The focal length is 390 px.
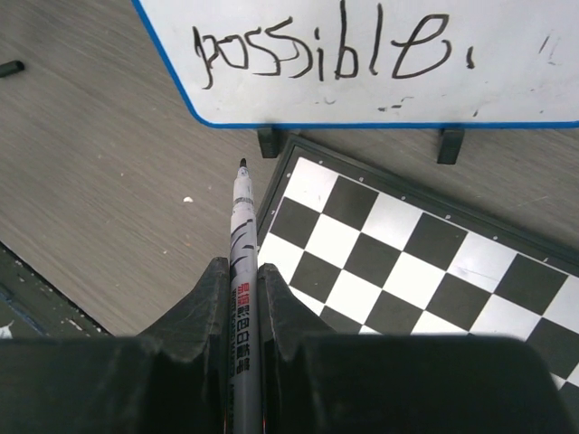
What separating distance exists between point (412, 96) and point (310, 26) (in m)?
0.083

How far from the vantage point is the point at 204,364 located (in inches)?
2.54

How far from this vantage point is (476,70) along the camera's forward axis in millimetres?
246

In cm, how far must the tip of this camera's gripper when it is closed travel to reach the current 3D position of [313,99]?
18.5

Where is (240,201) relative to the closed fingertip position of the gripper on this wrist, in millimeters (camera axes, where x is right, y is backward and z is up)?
(-3, -8, 26)

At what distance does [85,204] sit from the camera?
42.1cm

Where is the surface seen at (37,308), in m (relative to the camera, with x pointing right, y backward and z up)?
(-0.316, -0.460, -0.115)

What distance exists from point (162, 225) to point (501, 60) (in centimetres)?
31.8

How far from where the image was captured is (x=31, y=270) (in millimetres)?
458

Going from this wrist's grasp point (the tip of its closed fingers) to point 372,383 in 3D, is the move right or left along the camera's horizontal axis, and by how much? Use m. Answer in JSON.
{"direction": "right", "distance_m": 0.023}

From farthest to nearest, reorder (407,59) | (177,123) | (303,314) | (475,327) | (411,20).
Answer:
1. (177,123)
2. (475,327)
3. (407,59)
4. (411,20)
5. (303,314)

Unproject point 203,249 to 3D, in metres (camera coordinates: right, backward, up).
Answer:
(-0.088, -0.390, -0.032)

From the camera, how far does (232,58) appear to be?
0.916 ft

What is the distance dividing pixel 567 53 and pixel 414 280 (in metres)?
0.176

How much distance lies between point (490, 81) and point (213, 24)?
0.179 m

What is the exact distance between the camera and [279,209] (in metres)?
0.342

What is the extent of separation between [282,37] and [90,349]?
0.259 meters

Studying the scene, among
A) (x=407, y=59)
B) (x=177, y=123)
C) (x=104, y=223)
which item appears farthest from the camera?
(x=104, y=223)

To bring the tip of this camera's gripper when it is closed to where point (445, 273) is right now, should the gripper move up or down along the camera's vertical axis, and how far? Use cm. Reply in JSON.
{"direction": "down", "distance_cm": 2.4}

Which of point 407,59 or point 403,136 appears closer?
point 407,59

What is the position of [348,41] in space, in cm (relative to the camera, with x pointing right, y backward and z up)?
(3.6, -24.9, 11.0)

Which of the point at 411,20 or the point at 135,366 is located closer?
the point at 135,366

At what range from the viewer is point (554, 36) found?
22.0 centimetres

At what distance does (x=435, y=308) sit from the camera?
0.320 meters

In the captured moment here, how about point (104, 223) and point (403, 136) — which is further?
point (104, 223)

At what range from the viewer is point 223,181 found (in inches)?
14.74

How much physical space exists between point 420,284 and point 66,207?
0.382m
